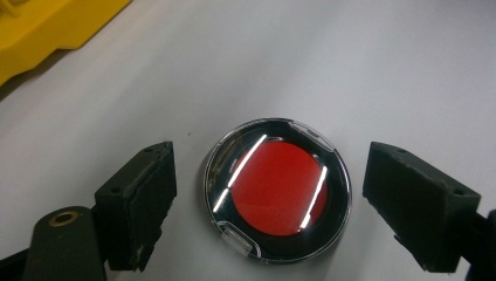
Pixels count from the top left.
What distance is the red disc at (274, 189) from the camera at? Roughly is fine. 11 cm
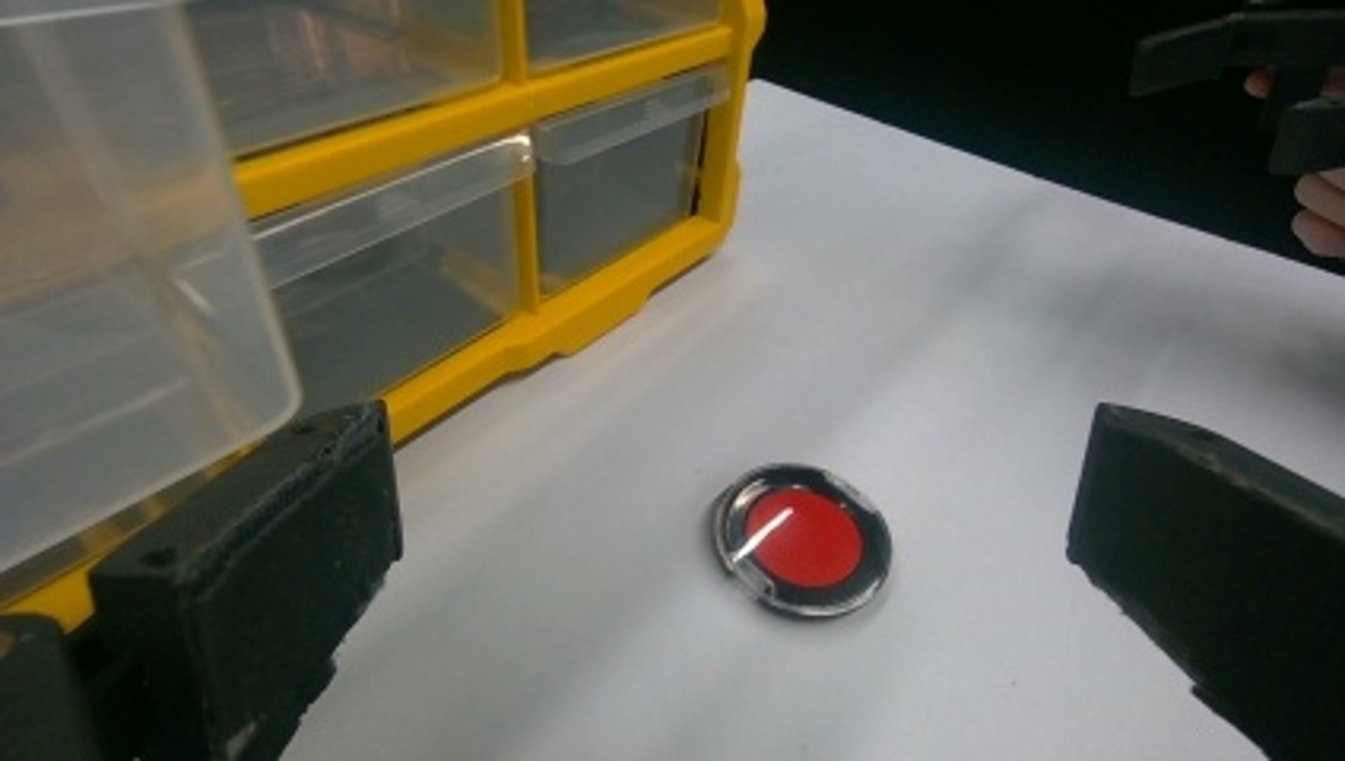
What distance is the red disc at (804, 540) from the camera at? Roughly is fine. 24 cm
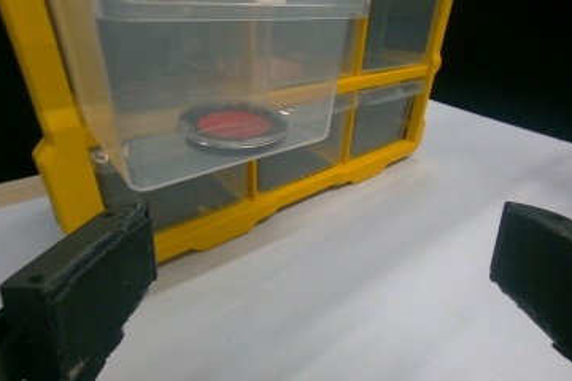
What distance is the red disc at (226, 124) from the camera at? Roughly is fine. 16 cm
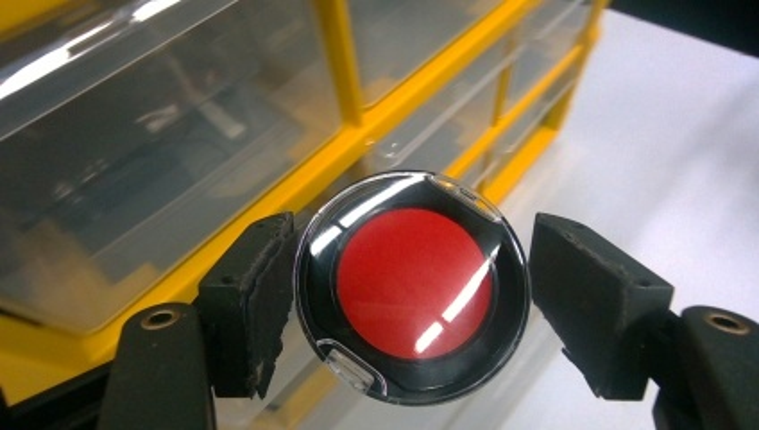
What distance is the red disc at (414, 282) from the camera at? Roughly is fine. 8 cm
